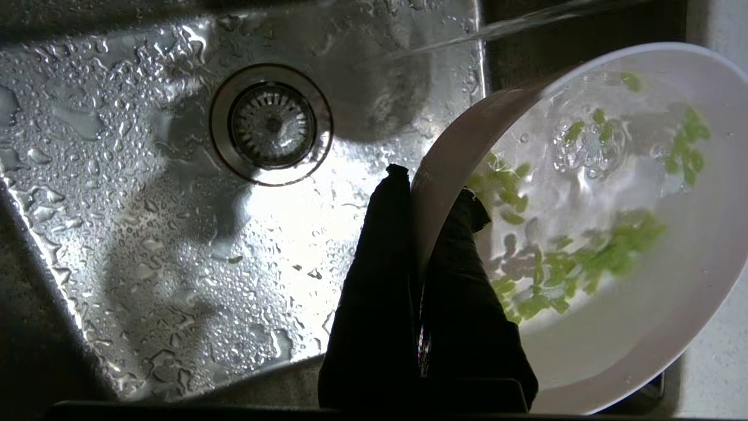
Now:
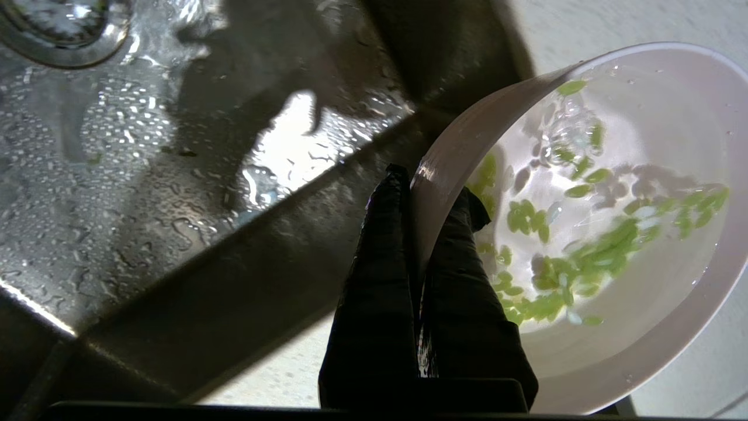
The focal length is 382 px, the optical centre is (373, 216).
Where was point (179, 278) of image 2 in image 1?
[261, 385]
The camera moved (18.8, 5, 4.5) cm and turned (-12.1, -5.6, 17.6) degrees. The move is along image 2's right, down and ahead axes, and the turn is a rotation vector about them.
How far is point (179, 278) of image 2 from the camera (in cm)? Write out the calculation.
In image 1: (261, 385)
Lens distortion: small
Corrected for the turn = (261, 385) rotated by (12.1, 5.6, -17.6) degrees = (346, 312)
Disparity in x = 346 - 179 = 167 px
Pixels from centre = 346 - 373 = -27 px
Depth = (focal length · move right - pixels from centre · move ahead) / disparity = (382 · 18.8 - (-27) · 4.5) / 167 = (7181.6 - (-121.5)) / 167 = 7303.1 / 167 = 43.7 cm
